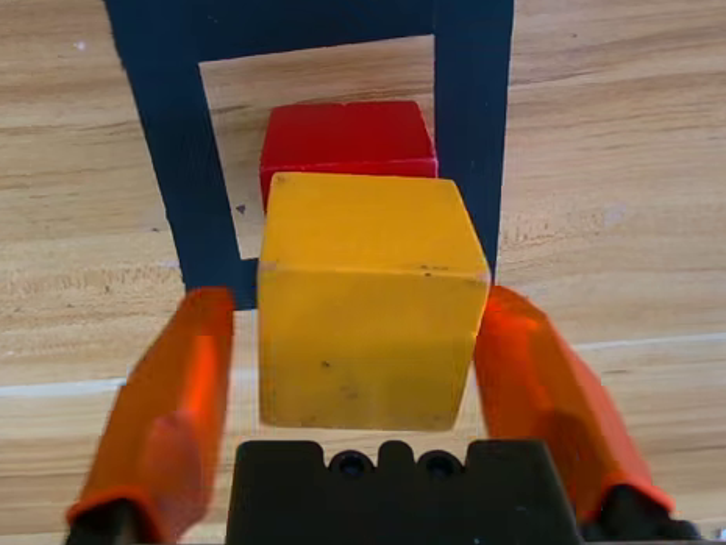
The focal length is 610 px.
In the comparison between the black tape rectangle at pixel (313, 3) and the yellow cube at pixel (366, 309), the closer to the camera is the yellow cube.
The camera is separated from the red cube at pixel (345, 138) by 14.8 cm.
In this image, the depth of the spot at pixel (472, 38) is roughly 16.0 cm.
The camera sees the spot at pixel (419, 16) at a depth of 15.6 cm.
In camera coordinates, the spot at pixel (589, 205) has a depth of 18.9 cm.
The spot at pixel (236, 122) appears at a camera distance of 16.9 cm.
Relative to the camera, the spot at pixel (462, 427) sits at a depth of 23.6 cm.
The camera sees the spot at pixel (225, 46) at a depth of 15.8 cm.
